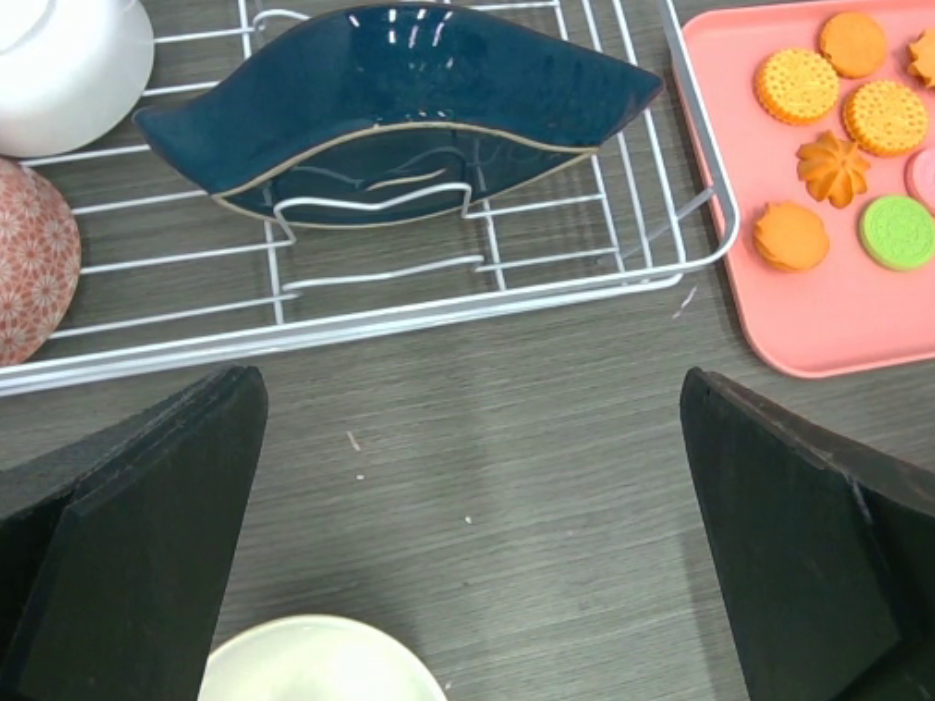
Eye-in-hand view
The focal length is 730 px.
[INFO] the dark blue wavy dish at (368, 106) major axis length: 18 cm
